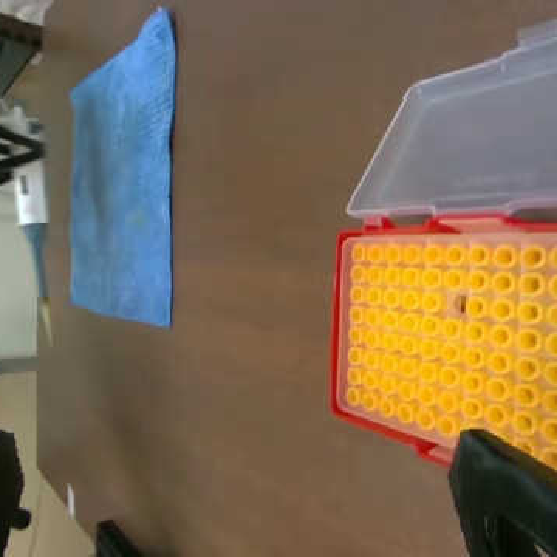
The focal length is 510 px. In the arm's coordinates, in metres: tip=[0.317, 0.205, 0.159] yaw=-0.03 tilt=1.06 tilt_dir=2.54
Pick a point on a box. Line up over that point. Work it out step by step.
Box: at (515, 364)
Going straight down, the gripper lands at: (528, 382)
Offset right in the image ≈ -0.003 m
Offset up in the image ≈ 0.005 m
Image right, in the arm's axes = (cos(yaw), sin(yaw)) = (cos(-0.03), sin(-0.03)) = (1.000, -0.030)
Image up, in the arm's axes = (-sin(yaw), cos(yaw)) = (0.030, 1.000)
Move = offset right × image right + offset up × image up = -0.003 × (1.000, -0.030) + 0.005 × (0.030, 1.000) = (-0.003, 0.005) m
New position = tip + move = (0.317, 0.205) + (-0.003, 0.005) = (0.314, 0.210) m
Distance to move = √((-0.003)² + 0.005²) = 0.006 m
Lined up before the move (within 0.02 m)? 0.006 < 0.02, so yes
